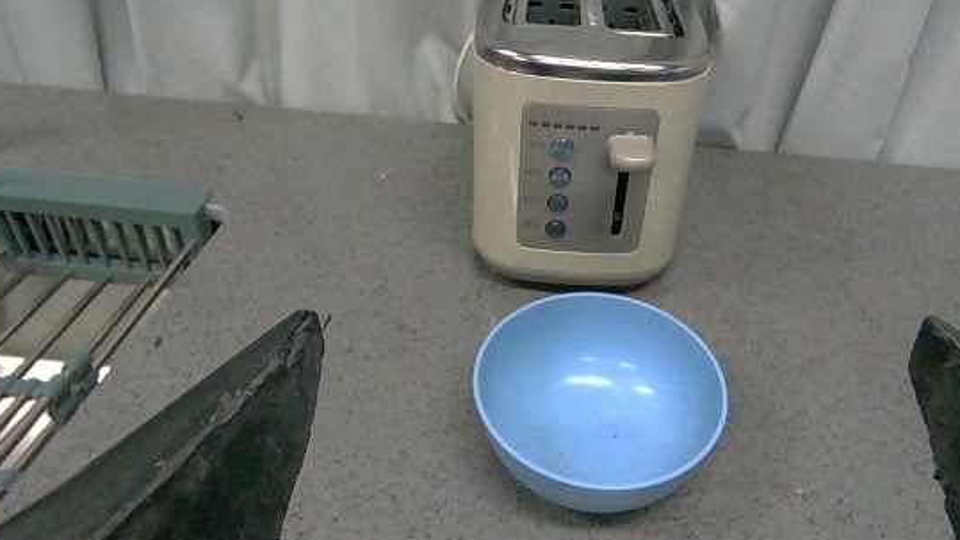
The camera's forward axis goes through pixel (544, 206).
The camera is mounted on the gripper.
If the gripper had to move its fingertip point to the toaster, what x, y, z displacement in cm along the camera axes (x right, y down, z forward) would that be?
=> (1.7, -10.8, 31.8)
